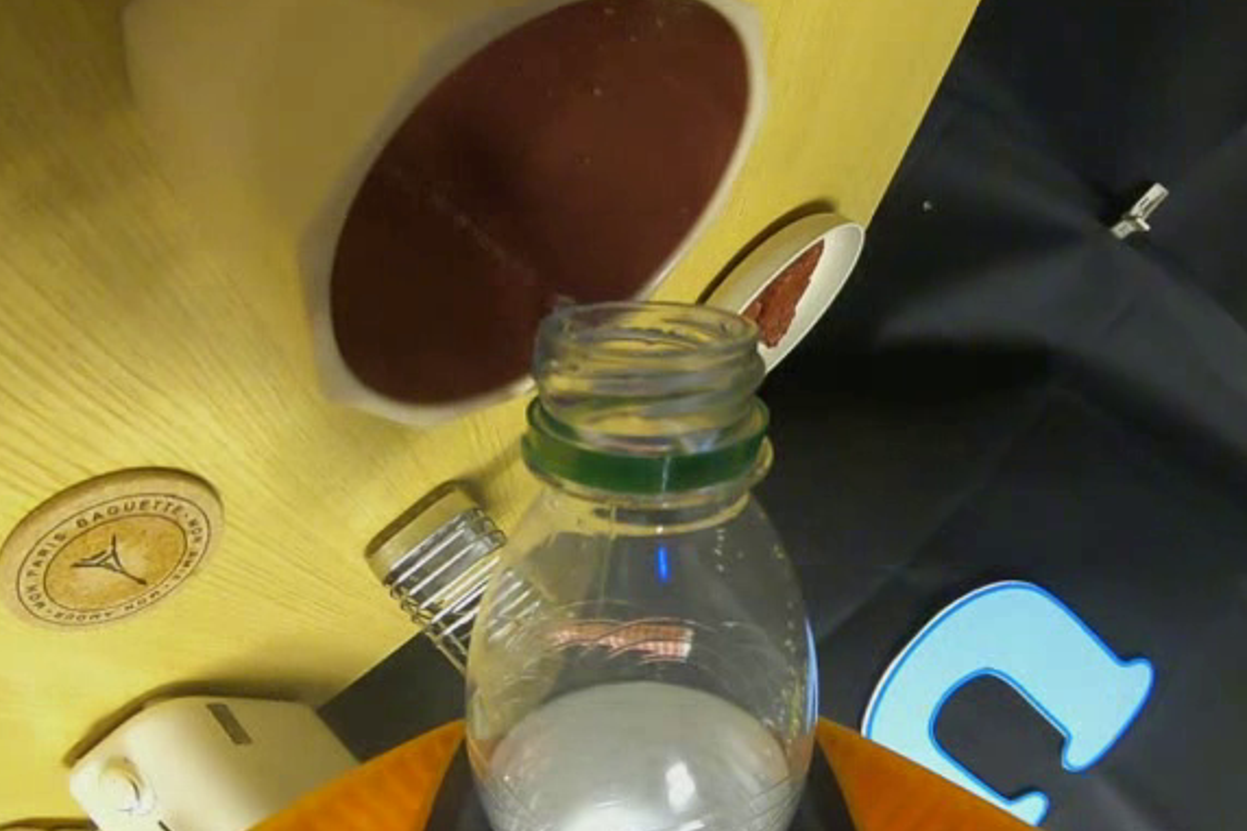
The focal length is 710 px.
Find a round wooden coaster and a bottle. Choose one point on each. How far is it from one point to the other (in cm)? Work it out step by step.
Round wooden coaster: at (99, 552), depth: about 19.9 cm
Bottle: at (642, 683), depth: about 9.5 cm
Offset in the image plane: about 19.7 cm
Depth offset = 19.9 - 9.5 = 10.4 cm
Straight-line distance = sqrt(offset in the image plane^2 + depth offset^2) = sqrt(19.7^2 + 10.4^2) = 22.3 cm
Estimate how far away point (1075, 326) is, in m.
0.776
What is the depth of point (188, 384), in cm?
19.3
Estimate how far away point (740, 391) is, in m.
0.091
